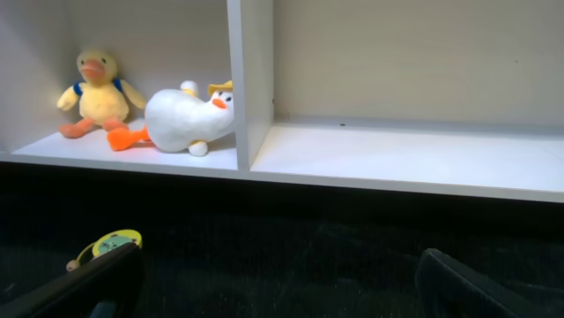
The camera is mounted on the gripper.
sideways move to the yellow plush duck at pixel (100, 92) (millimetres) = left by 268
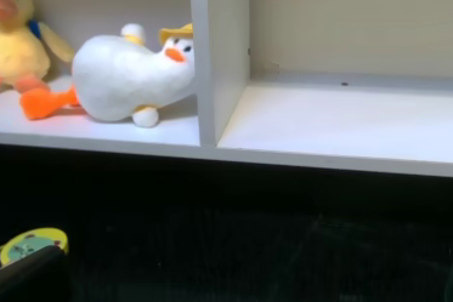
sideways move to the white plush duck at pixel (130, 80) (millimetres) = left by 113
